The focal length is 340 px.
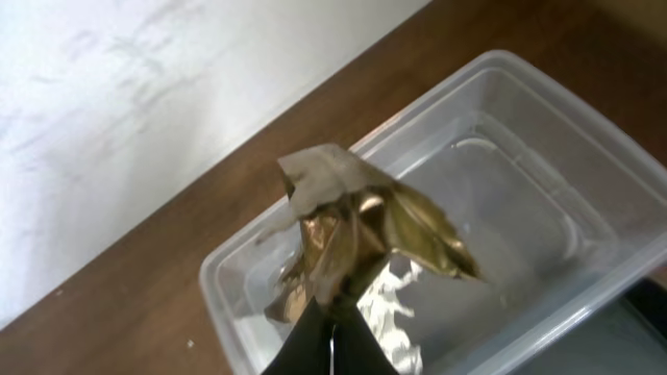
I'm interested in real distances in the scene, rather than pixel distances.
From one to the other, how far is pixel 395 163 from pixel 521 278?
157 mm

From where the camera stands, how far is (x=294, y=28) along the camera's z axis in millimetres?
345

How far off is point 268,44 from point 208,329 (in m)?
0.31

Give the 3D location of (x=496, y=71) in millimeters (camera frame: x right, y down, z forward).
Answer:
(137, -95, 278)

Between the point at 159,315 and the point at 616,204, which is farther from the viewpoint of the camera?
the point at 159,315

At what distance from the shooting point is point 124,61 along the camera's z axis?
0.901 feet

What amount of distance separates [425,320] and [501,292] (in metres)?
0.07

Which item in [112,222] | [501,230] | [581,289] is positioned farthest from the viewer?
[112,222]

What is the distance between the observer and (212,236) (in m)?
0.40

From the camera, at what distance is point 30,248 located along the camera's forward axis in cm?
36.9

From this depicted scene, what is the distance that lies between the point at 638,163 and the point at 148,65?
1.266ft

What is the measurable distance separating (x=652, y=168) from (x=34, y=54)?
438mm

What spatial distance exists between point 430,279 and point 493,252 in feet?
0.21

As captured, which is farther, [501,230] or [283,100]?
[283,100]

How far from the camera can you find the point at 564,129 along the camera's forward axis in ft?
0.88

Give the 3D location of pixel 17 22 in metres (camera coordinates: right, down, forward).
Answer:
(-0.204, -0.107, 0.219)

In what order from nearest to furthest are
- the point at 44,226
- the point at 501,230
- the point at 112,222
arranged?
the point at 501,230 → the point at 44,226 → the point at 112,222

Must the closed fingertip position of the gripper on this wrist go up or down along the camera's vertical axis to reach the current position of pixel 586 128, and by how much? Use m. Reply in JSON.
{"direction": "up", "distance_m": 0.078}

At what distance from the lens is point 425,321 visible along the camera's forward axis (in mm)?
309

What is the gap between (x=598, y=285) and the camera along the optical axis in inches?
9.09

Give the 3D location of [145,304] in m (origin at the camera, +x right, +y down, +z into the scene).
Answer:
(-0.220, 0.140, 0.399)

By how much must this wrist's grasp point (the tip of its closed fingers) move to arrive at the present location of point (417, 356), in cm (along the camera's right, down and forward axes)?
(7.7, 11.5, 20.1)

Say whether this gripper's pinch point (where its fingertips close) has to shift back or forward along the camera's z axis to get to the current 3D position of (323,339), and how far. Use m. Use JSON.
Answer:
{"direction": "back", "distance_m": 0.024}

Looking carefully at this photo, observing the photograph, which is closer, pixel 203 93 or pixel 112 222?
pixel 203 93

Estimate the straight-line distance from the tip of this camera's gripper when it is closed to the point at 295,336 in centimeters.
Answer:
2.8

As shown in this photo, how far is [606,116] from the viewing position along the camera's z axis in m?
0.33

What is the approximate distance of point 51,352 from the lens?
411 mm
